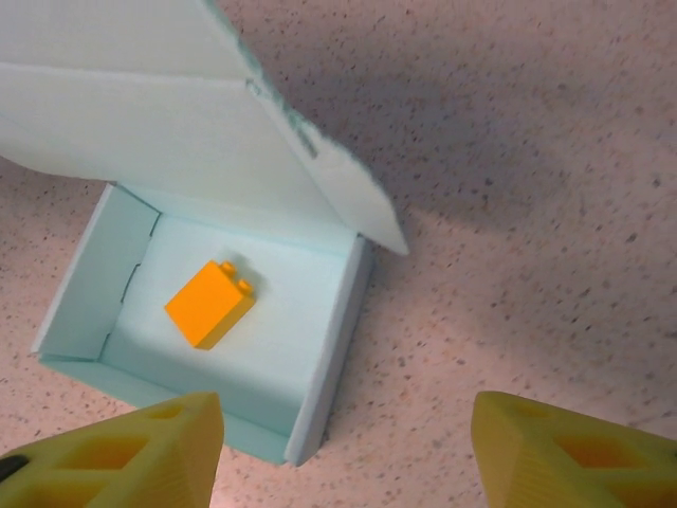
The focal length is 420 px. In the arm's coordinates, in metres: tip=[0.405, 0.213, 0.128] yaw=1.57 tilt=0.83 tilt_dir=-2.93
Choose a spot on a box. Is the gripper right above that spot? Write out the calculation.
Box: pixel (159, 116)
Going straight down, the gripper lands at: (399, 409)
Gap right in the picture: about -0.055 m
Gap up in the picture: about 0.084 m
Picture right, in the arm's axes = (cos(yaw), sin(yaw)) = (cos(1.57), sin(1.57)) = (0.001, 1.000)
Picture up, in the arm's axes = (-sin(yaw), cos(yaw)) = (-1.000, 0.001)
Move = gap right * picture right + gap up * picture up = -0.055 * (0.001, 1.000) + 0.084 * (-1.000, 0.001) = (-0.084, -0.055) m
Goal = tip + move = (0.405, 0.213) + (-0.084, -0.055) = (0.321, 0.158) m
Length of the move = sqrt((-0.084)^2 + (-0.055)^2) = 0.100 m
Lined up (within 0.02 m)? 0.100 >= 0.02, so no
